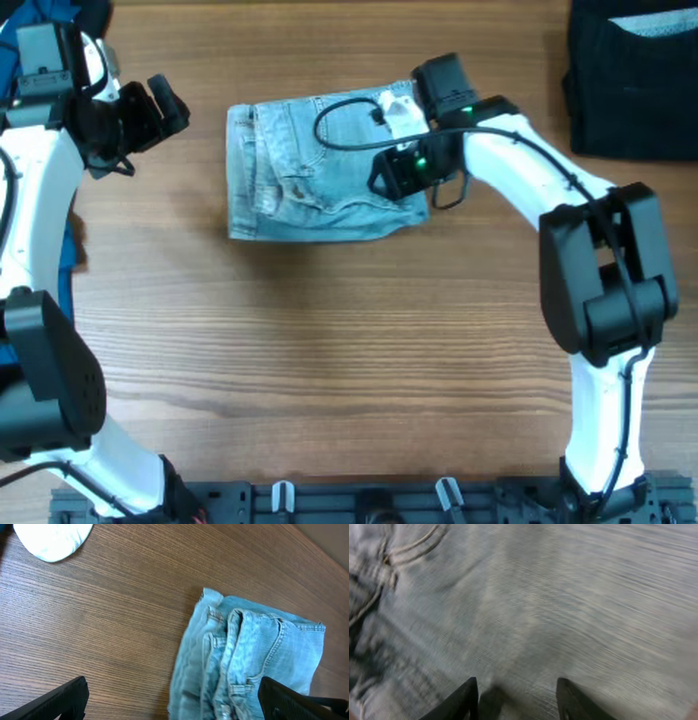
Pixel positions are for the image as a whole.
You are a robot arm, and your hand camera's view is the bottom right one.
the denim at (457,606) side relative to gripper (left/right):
left
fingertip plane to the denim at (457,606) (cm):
5.2
